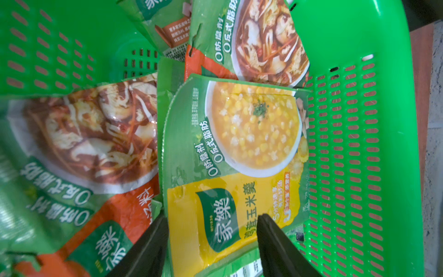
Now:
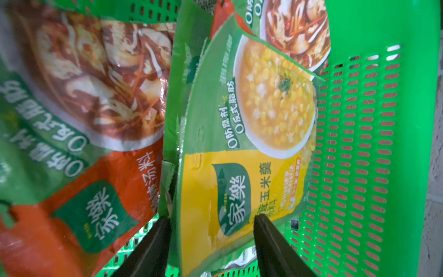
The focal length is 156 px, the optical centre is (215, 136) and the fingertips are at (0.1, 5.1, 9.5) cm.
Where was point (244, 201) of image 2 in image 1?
[230, 221]
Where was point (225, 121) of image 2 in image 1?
[203, 154]
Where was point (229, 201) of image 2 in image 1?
[215, 222]
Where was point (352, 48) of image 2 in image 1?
[330, 60]
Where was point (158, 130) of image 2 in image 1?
[154, 166]
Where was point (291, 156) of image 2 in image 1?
[277, 172]
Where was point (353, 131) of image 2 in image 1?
[342, 140]
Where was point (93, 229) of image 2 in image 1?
[104, 264]
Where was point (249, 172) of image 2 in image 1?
[232, 194]
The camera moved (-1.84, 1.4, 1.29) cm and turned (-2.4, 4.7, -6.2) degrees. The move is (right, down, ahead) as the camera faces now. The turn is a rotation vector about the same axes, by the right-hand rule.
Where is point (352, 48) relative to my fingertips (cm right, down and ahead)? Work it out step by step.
Match in image 1: (330, 60)
Lens distortion: small
Without the rotation = (330, 60) rotated by (2.4, -4.7, 6.2) degrees = (321, 68)
Shift in x = 321 − 352 = -31 px
Pixels from centre = 321 − 215 = 106 px
Depth = (focal length × move right − pixels from centre × move ahead) ÷ shift = (156 × (-1.84) − 106 × 1.29) ÷ (-31) = (-287.04 − 136.74) ÷ (-31) = -423.78 ÷ (-31) = 13.7 cm
Right of the camera ≈ 12.2 cm
Down from the camera ≈ -7.2 cm
From the fingertips = (right, down, depth) − fingertips = (12.2, -7.2, 13.7) − (0.1, 5.1, 9.5) = (12.1, -12.3, 4.2) cm
Between the fingers? no
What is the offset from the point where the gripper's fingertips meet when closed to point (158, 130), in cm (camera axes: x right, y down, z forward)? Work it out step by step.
Match in image 1: (154, 166)
Lens distortion: small, but non-square pixels can throw off triangulation
Depth by eye ≈ 9.8 cm
Right of the camera = (x − centre x) × depth ÷ focal length = (158 − 215) × 9.8 ÷ 156 = -3.6 cm
Down from the camera = (y − centre y) × depth ÷ focal length = (130 − 136) × 9.8 ÷ 156 = -0.4 cm
From the fingertips = (right, down, depth) − fingertips = (-3.6, -0.4, 9.8) − (0.1, 5.1, 9.5) = (-3.7, -5.5, 0.3) cm
Between the fingers? no
